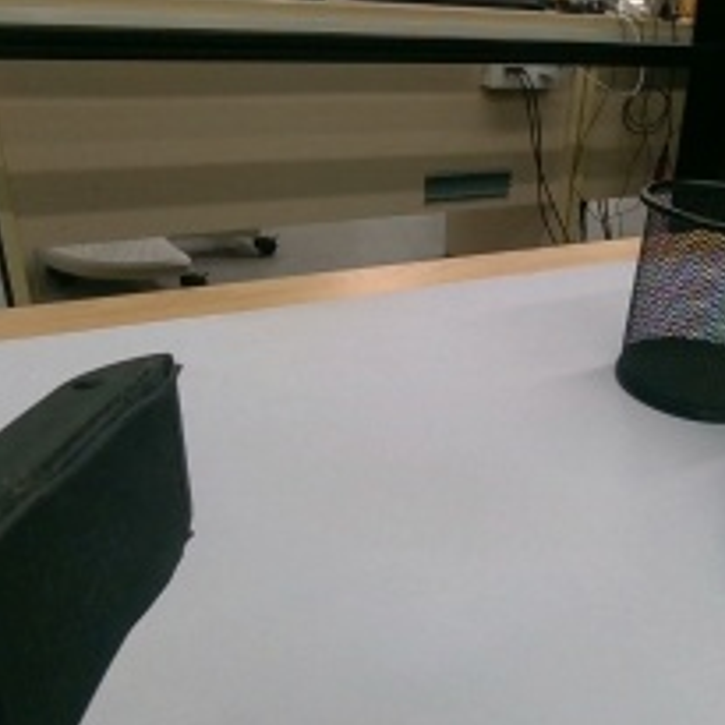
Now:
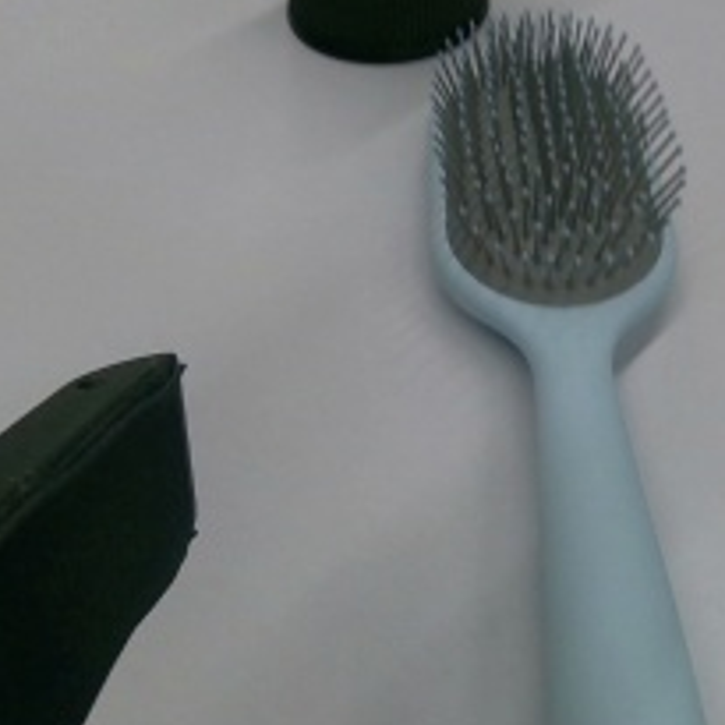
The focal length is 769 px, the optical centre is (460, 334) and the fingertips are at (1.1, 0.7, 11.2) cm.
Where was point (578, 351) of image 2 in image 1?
out of view
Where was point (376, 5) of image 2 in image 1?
[697, 378]
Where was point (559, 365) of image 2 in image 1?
out of view
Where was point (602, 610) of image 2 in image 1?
out of view
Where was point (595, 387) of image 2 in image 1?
out of view
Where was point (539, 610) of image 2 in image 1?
out of view
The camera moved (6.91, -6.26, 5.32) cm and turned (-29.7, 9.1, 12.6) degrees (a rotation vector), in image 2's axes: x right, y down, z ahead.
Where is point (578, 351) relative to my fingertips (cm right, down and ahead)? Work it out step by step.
Match in image 1: out of view, so can't triangulate
Depth by eye ≈ 19.5 cm
Right of the camera = (x - centre x) · depth / focal length = (578 - 460) · 19.5 / 769 = 3.0 cm
Down from the camera = (y - centre y) · depth / focal length = (351 - 334) · 19.5 / 769 = 0.4 cm
Offset = (right, down, depth) - fingertips = (3.0, 0.4, 19.5) - (1.1, 0.7, 11.2) = (1.9, -0.3, 8.3) cm
Between the fingers? no
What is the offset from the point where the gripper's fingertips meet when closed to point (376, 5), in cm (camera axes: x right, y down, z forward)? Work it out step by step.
Match in image 1: (697, 378)
Lens distortion: small
With the camera's turn undone = (697, 378) rotated by (29.7, -9.1, -12.6) degrees = (545, -86)
Parallax in x = 545 - 376 = 169 px
Pixels from centre = 545 - 460 = 85 px
Depth = (focal length · move right - pixels from centre · move ahead) / parallax = (769 · 6.91 - 85 · 5.32) / 169 = (5313.79 - 452.2) / 169 = 4861.59 / 169 = 28.8 cm
Right of the camera = (x - centre x) · depth / focal length = (376 - 460) · 28.8 / 769 = -3.1 cm
Down from the camera = (y - centre y) · depth / focal length = (5 - 334) · 28.8 / 769 = -12.3 cm
Offset = (right, down, depth) - fingertips = (-3.1, -12.3, 28.8) - (1.1, 0.7, 11.2) = (-4.2, -13.0, 17.6) cm
Between the fingers? no
